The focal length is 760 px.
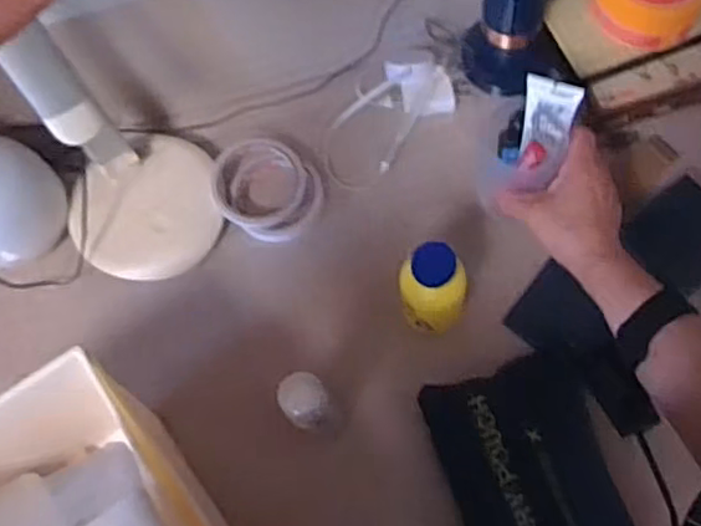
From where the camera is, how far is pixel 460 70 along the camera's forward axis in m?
0.788

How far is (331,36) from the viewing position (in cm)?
72.7

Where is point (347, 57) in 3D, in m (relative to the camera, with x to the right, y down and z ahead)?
(-0.002, -0.203, 0.740)

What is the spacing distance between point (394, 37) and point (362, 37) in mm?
82

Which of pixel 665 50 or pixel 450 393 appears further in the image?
pixel 665 50

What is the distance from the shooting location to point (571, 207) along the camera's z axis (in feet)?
1.888

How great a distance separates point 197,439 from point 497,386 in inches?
11.77

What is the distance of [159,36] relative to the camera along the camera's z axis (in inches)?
28.04

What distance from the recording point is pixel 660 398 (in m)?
0.489

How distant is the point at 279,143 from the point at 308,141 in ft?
0.100

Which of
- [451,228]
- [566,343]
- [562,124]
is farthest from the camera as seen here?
[451,228]

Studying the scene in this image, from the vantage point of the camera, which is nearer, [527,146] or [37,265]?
[527,146]

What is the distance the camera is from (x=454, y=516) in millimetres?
625

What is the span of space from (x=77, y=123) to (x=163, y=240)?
0.628 ft

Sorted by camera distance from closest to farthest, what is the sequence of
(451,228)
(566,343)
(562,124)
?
(562,124) → (566,343) → (451,228)

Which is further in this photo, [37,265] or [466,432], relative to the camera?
[37,265]

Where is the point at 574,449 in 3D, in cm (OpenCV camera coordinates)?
(18.0, 14.9, 59.8)

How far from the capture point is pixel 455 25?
785 mm

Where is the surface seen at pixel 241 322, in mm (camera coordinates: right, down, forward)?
(-105, 57, 755)

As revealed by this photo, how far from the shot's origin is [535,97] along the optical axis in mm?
594

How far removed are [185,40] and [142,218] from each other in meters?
0.175

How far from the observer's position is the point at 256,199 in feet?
2.527

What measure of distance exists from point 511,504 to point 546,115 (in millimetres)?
309
